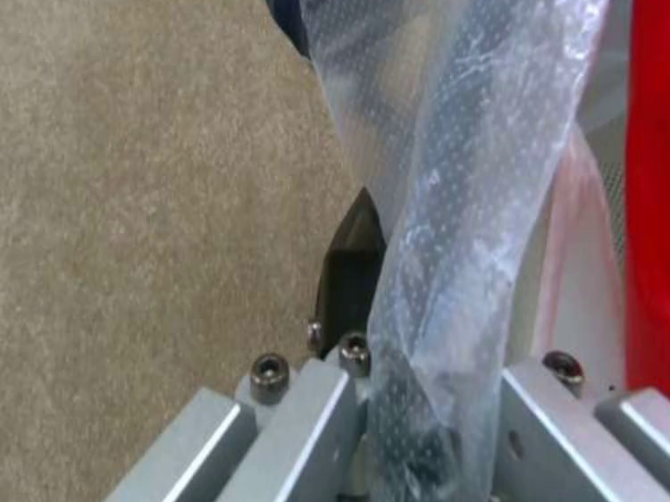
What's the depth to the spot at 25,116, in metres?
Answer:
0.430 m
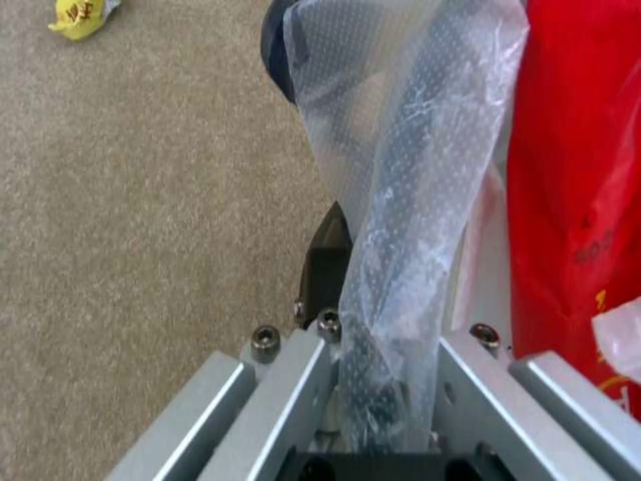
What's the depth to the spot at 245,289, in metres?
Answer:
0.352 m
